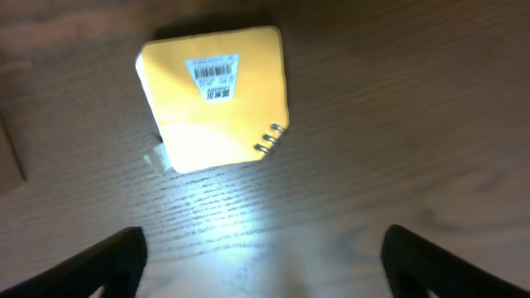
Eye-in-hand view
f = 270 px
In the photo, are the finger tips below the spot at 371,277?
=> no
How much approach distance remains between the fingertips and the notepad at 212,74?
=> 8.7 cm
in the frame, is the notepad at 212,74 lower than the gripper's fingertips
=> no
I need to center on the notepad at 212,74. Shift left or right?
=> left
